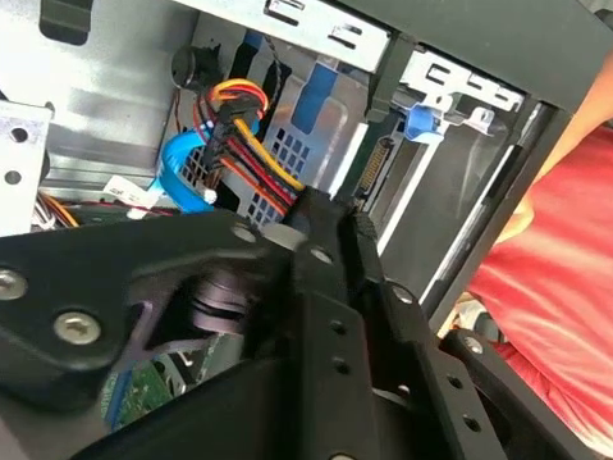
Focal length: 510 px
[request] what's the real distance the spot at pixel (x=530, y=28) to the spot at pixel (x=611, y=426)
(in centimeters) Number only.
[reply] 75.7
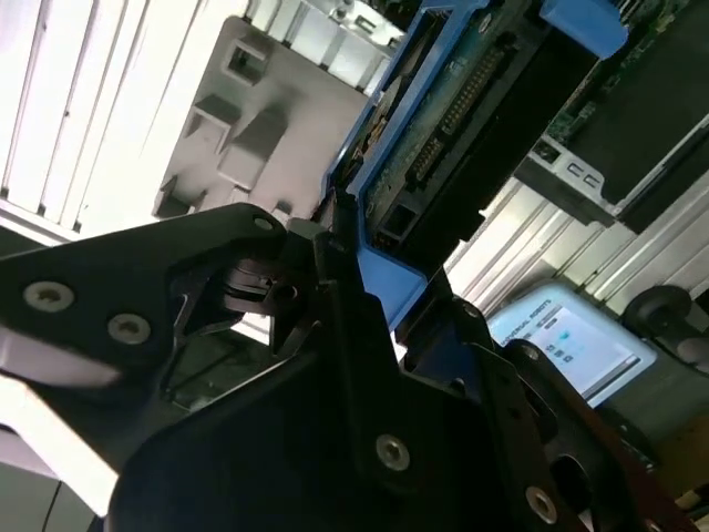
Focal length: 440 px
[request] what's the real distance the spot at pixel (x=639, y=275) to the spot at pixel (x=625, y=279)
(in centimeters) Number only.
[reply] 1.7
